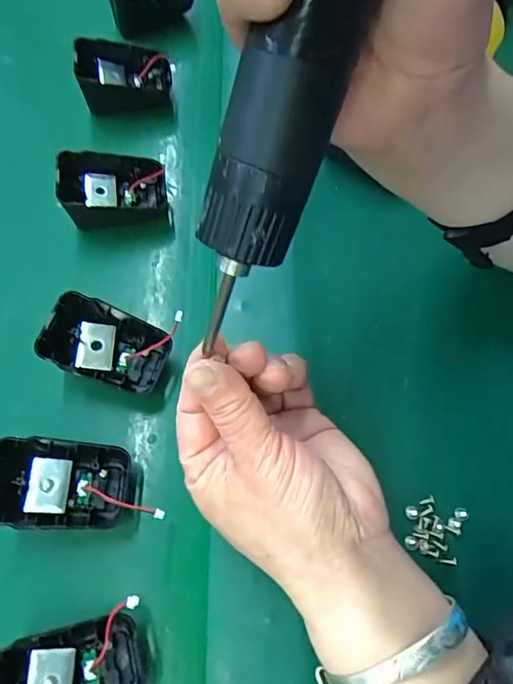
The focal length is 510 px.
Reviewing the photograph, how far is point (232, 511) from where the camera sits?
20.5 centimetres

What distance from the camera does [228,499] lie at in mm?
206

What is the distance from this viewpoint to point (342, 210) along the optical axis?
0.31 meters

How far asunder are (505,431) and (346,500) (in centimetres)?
16.1

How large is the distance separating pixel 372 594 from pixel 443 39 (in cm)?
19.2

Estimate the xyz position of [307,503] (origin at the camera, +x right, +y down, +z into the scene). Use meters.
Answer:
(0.019, 0.061, 0.194)

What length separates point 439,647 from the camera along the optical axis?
18.6cm

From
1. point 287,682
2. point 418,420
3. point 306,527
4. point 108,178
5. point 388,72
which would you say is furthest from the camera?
point 108,178

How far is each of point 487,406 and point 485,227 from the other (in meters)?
0.13

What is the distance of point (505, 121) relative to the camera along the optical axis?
0.20m

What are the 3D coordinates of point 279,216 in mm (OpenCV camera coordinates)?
(8, -41, 168)

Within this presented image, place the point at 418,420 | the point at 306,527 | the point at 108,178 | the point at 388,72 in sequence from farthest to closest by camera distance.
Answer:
the point at 108,178, the point at 418,420, the point at 306,527, the point at 388,72

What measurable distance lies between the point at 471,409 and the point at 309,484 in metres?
0.17

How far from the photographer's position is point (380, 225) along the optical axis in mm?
316

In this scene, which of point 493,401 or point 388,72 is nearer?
point 388,72

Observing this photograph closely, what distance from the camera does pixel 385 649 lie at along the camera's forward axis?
0.613ft

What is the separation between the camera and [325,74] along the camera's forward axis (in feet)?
0.50

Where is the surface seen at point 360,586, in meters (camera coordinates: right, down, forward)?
(0.039, 0.092, 0.194)

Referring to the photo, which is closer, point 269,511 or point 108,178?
point 269,511

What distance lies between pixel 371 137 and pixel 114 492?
0.22 metres

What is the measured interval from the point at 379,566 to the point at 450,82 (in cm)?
17.7

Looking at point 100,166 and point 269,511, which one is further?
point 100,166

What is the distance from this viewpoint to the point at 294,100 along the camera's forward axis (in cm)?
15.8
